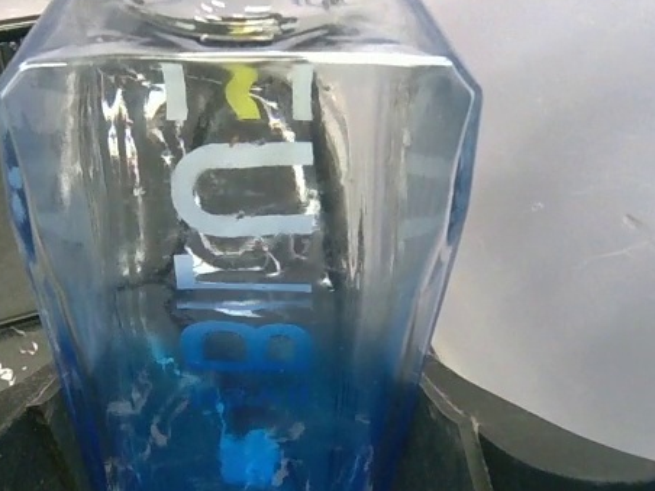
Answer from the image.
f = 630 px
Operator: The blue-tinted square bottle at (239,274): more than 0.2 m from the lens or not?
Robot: no
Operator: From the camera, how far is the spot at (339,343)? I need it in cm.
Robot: 11 cm
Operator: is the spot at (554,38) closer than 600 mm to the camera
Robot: yes
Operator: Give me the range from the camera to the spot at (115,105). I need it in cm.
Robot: 9 cm
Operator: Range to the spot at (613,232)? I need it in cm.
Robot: 27 cm
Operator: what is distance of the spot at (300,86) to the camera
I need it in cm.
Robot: 9 cm
